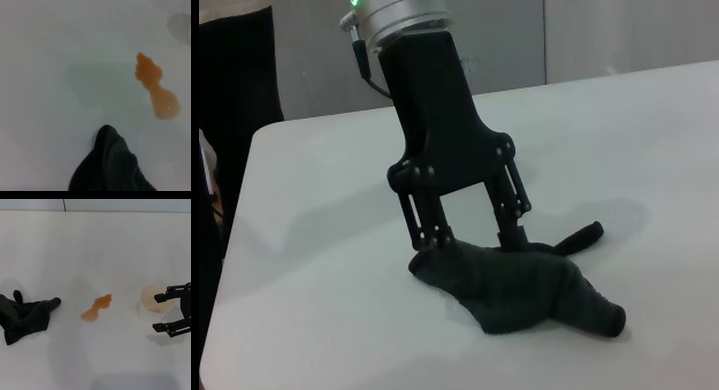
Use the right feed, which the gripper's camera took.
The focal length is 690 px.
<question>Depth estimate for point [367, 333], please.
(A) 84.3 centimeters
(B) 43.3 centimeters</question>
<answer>(B)</answer>
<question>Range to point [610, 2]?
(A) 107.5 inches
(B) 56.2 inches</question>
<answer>(B)</answer>
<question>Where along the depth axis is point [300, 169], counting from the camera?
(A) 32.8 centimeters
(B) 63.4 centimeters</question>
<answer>(B)</answer>
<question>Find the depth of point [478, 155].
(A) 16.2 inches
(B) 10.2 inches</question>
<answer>(A)</answer>
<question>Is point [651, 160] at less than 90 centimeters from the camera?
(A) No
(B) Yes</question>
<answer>(B)</answer>
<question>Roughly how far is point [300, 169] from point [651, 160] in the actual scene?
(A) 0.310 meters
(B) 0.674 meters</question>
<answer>(A)</answer>
